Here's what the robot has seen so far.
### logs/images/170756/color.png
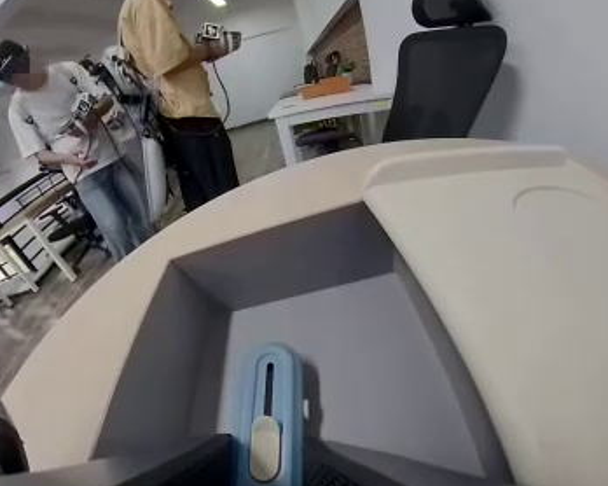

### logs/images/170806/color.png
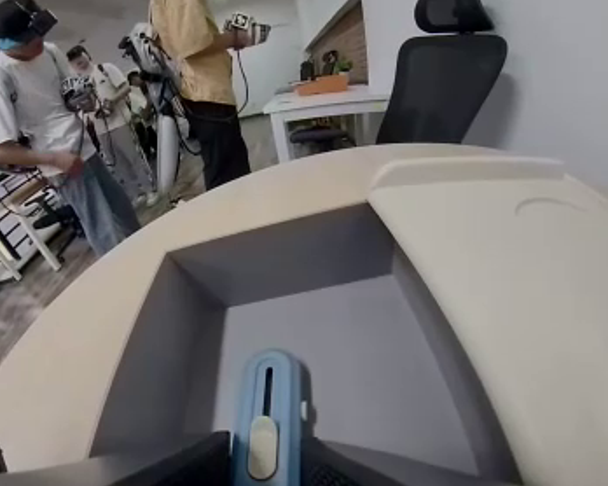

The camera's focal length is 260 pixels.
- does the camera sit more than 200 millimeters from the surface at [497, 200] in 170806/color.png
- no
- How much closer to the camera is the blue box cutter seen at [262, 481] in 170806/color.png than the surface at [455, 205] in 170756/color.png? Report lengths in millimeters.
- 39 millimeters
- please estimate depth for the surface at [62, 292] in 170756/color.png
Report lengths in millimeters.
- approx. 1735 millimeters
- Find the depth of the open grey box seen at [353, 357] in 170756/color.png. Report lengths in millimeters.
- approx. 123 millimeters
